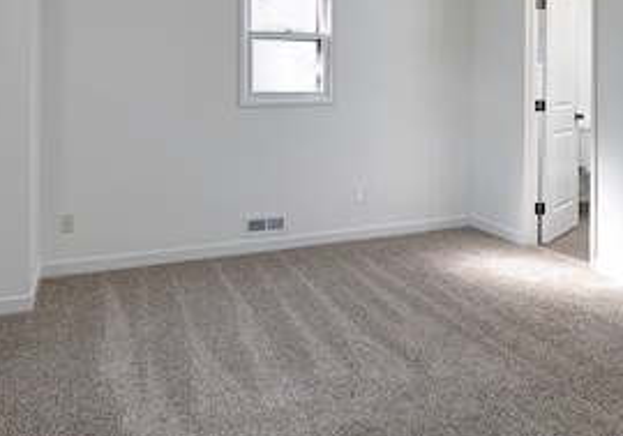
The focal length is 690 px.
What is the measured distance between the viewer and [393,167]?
5.67m

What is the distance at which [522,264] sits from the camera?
4754 millimetres

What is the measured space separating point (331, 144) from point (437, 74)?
1099 millimetres

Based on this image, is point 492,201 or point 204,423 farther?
point 492,201

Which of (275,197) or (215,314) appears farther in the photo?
(275,197)

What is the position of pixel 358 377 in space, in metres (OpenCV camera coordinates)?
(0.23, 0.67, 3.15)

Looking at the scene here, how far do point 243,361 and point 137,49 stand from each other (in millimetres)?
2515

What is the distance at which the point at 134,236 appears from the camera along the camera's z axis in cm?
518

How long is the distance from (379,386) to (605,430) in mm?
941

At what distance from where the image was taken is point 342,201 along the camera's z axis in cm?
558

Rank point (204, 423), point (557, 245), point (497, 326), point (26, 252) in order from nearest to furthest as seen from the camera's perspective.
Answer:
point (204, 423) → point (497, 326) → point (26, 252) → point (557, 245)

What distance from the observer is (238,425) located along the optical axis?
9.30 ft

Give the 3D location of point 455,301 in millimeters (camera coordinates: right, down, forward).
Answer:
(851, 476, 4047)

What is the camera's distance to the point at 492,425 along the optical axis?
2.62 m

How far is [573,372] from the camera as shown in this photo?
118 inches

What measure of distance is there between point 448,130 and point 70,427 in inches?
149

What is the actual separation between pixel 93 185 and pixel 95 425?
243 centimetres

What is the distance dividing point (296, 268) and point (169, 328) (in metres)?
1.17

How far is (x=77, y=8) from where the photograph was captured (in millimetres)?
4823

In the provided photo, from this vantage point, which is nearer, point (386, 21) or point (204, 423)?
point (204, 423)

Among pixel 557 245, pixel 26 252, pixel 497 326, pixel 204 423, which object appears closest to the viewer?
pixel 204 423

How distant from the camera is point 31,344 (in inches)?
151

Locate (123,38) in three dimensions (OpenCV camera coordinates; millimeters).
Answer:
(-1237, -1243, 4918)
